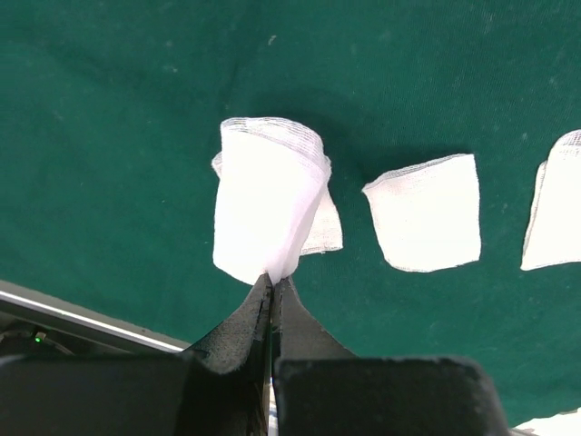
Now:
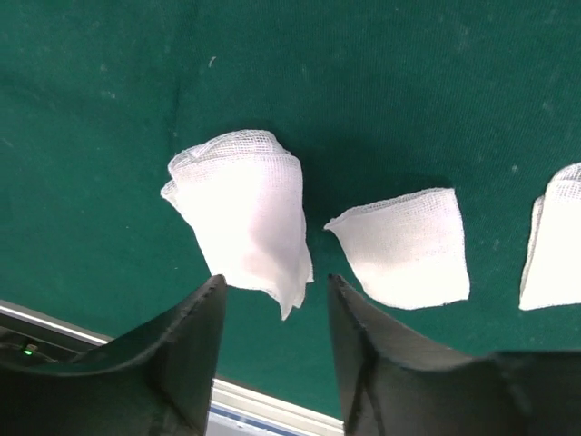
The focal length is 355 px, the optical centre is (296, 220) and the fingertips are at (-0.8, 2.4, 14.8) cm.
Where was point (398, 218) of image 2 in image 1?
[425, 182]
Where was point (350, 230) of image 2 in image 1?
[382, 194]
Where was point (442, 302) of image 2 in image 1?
[456, 263]
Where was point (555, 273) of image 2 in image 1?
[553, 233]
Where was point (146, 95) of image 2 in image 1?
[206, 70]
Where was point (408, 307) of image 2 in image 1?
[425, 270]
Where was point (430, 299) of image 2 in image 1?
[446, 260]
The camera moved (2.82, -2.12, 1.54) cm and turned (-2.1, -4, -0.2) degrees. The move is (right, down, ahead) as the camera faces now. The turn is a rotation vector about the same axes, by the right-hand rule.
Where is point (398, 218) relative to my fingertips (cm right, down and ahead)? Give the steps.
Same point in image 1: (425, 182)
Lens distortion: small
Without the rotation = (425, 182) rotated by (2.1, 4, 0.2) degrees = (455, 168)
Shift in x = 455 - 398 = 57 px
Pixels from centre = 455 - 296 = 159 px
Depth = (focal length × move right - pixels from centre × move ahead) / shift = (355 × 2.82 - 159 × 1.54) / 57 = (1001.1 - 244.86) / 57 = 756.24 / 57 = 13.3 cm
Right of the camera = (x - centre x) × depth / focal length = (398 - 296) × 13.3 / 355 = 3.8 cm
Down from the camera = (y - centre y) × depth / focal length = (218 - 220) × 13.3 / 355 = -0.1 cm
Offset = (right, down, depth) - fingertips = (3.8, -0.1, 13.3) - (-0.8, 2.4, 14.8) = (4.6, -2.5, -1.5) cm
Is that point where the fingertips would close? no
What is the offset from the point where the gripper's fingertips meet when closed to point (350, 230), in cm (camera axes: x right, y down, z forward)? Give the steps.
Same point in image 1: (382, 194)
Lens distortion: small
Without the rotation = (382, 194) rotated by (2.1, 4, 0.2) degrees = (409, 181)
Shift in x = 409 - 350 = 59 px
Pixels from centre = 409 - 296 = 113 px
Depth = (focal length × move right - pixels from centre × move ahead) / shift = (355 × 2.82 - 113 × 1.54) / 59 = (1001.1 - 174.02) / 59 = 827.08 / 59 = 14.0 cm
Right of the camera = (x - centre x) × depth / focal length = (350 - 296) × 14.0 / 355 = 2.1 cm
Down from the camera = (y - centre y) × depth / focal length = (230 - 220) × 14.0 / 355 = 0.4 cm
Offset = (right, down, depth) - fingertips = (2.1, 0.4, 14.0) - (-0.8, 2.4, 14.8) = (2.9, -2.0, -0.8) cm
Is that point where the fingertips would close? no
